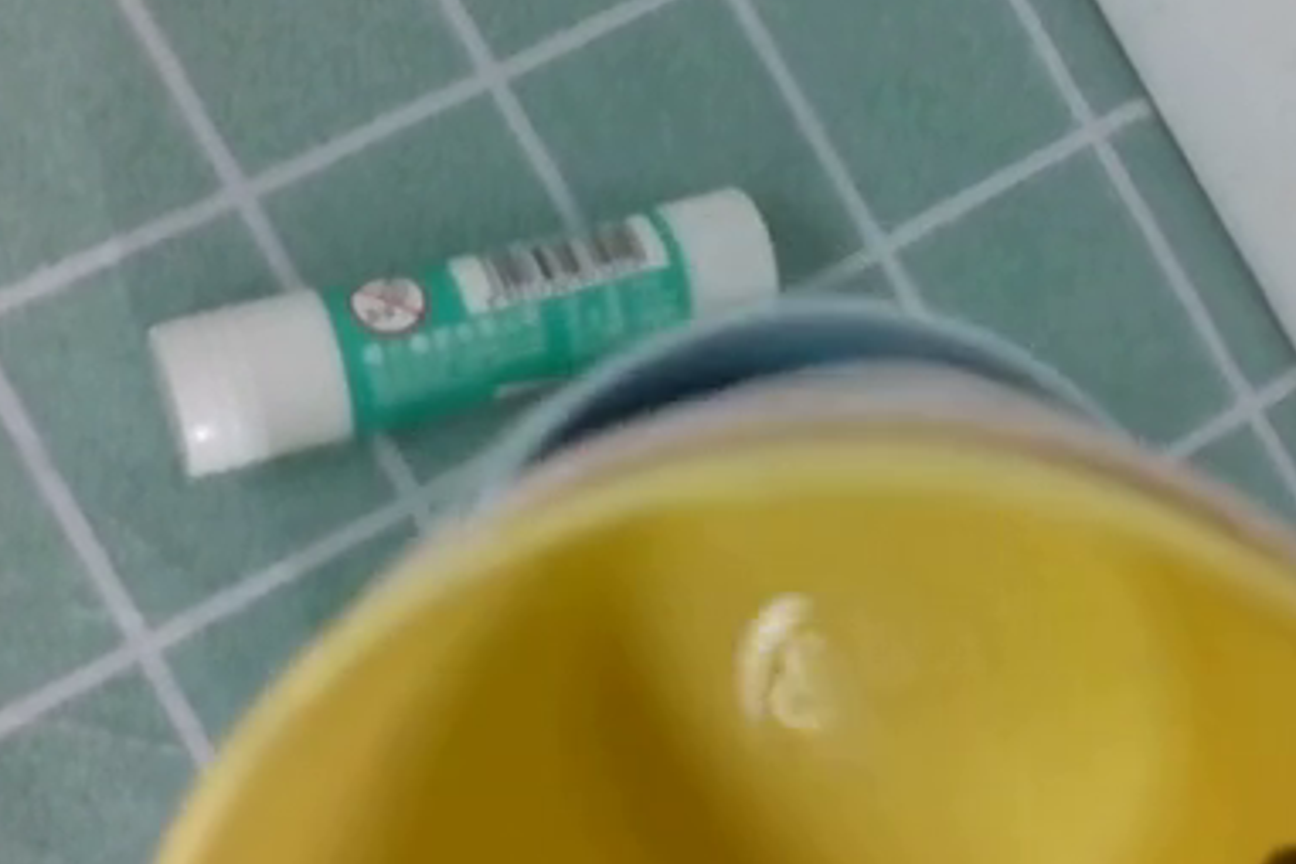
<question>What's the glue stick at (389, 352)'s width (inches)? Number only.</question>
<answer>0.8</answer>
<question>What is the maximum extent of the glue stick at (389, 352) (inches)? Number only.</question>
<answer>3.4</answer>
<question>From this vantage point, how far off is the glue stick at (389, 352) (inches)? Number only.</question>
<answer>10.8</answer>
